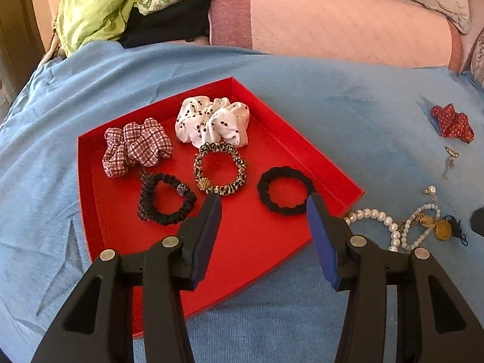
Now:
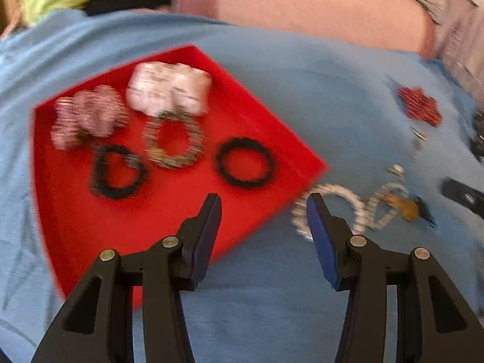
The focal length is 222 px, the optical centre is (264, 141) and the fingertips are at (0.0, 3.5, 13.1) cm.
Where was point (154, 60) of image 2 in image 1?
[197, 93]
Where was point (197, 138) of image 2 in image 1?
[239, 168]
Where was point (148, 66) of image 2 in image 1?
[191, 99]
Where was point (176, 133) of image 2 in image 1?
[219, 164]
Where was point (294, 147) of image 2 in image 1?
[331, 174]
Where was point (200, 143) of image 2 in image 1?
[242, 172]
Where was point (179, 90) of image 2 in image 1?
[221, 122]
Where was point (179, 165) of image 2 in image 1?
[222, 193]
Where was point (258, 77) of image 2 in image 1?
[295, 108]
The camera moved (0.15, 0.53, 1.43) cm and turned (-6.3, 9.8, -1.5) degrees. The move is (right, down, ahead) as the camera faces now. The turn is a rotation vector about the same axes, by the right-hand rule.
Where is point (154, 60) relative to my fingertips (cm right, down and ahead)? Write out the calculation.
In image 1: (197, 93)
Lens distortion: too large to triangulate
Depth by eye ~ 24.3 cm
Right of the camera ~ -13.9 cm
Down from the camera ~ -10.3 cm
Offset = (right, down, depth) - fingertips = (-13.9, -10.3, 24.3) - (0.0, 3.5, 13.1) = (-13.9, -13.8, 11.2) cm
Would closing now pinch that exact spot? no
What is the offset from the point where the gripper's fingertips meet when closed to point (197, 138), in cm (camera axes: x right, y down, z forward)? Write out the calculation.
In image 1: (239, 168)
Lens distortion: small
Without the rotation = (239, 168) rotated by (6.3, -9.8, 1.5) degrees = (199, 143)
Parallax in y = 143 - 138 = 5 px, too small to triangulate
Depth by eye ~ 20.5 cm
Right of the camera ~ -6.5 cm
Down from the camera ~ -0.3 cm
Offset = (right, down, depth) - fingertips = (-6.5, -0.3, 20.5) - (0.0, 3.5, 13.1) = (-6.5, -3.8, 7.4) cm
Would closing now pinch that exact spot? no
